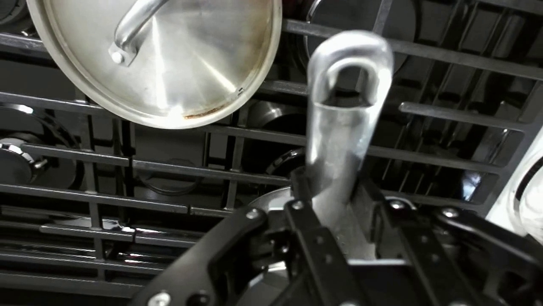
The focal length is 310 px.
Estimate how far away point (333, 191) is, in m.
0.158
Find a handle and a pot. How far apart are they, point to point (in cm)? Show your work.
Handle: pixel (123, 49), depth: about 22.8 cm
Pot: pixel (168, 60), depth: about 26.0 cm
Gap in the image plane: about 2.2 cm
Depth gap = 26.0 - 22.8 = 3.2 cm
Straight-line distance = sqrt(gap in the image plane^2 + depth gap^2) = sqrt(2.2^2 + 3.2^2) = 3.9 cm
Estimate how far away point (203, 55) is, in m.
0.262
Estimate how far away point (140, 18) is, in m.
0.203
